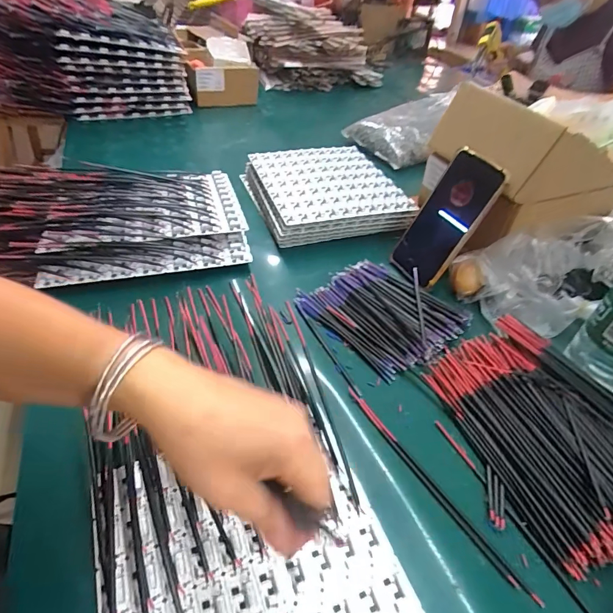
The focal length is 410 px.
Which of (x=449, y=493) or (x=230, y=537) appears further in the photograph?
(x=449, y=493)

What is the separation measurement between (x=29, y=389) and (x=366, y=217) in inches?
17.20

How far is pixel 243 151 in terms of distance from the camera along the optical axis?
101.6cm

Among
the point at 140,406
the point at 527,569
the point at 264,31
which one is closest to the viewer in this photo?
the point at 140,406

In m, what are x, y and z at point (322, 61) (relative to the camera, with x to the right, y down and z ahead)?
(0.043, -0.644, 1.072)

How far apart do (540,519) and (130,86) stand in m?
0.981

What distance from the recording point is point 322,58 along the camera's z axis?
106.9cm

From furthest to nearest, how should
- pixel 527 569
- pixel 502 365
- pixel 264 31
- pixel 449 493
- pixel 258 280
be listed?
pixel 264 31 → pixel 258 280 → pixel 502 365 → pixel 449 493 → pixel 527 569

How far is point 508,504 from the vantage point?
0.330 metres

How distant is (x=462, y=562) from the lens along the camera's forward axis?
308 millimetres

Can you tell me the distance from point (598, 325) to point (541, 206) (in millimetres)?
163

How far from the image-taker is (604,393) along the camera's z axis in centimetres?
39.4

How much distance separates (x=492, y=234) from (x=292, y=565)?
40.6cm

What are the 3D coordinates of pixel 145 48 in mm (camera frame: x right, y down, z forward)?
(-319, -510, 806)

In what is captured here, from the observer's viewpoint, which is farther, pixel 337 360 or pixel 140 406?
pixel 337 360

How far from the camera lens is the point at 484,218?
1.544ft

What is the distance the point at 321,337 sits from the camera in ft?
1.476

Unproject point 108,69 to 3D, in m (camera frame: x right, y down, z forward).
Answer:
(-0.392, -0.471, 0.809)

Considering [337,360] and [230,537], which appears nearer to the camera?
[230,537]

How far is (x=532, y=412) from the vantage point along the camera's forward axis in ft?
1.209

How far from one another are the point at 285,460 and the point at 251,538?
0.443ft

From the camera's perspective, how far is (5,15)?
0.722 meters

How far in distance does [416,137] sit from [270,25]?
602 millimetres
